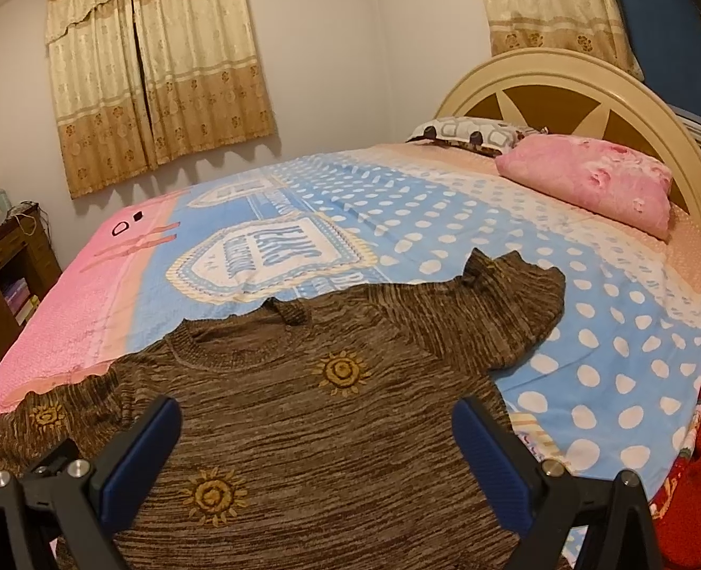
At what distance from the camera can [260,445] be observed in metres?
0.22

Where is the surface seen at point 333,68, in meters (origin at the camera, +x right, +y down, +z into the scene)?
(-0.070, -1.507, 1.902)

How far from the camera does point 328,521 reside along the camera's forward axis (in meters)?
0.17

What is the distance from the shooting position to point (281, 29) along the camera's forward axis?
1.65 meters

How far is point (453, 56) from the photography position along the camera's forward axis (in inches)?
57.78

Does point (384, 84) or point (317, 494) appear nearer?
point (317, 494)

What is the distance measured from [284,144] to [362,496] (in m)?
2.22

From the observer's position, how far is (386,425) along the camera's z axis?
22.9cm

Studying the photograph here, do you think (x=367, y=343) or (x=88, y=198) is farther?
(x=88, y=198)

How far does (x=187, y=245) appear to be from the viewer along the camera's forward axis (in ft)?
2.05

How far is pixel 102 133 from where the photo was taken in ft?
4.76

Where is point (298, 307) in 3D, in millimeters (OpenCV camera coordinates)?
(-57, 24, 354)

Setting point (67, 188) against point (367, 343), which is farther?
point (67, 188)

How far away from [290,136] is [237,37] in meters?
0.81

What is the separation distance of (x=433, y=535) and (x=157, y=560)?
18.6 cm

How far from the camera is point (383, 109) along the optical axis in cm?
216.9

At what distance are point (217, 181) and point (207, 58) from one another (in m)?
1.09
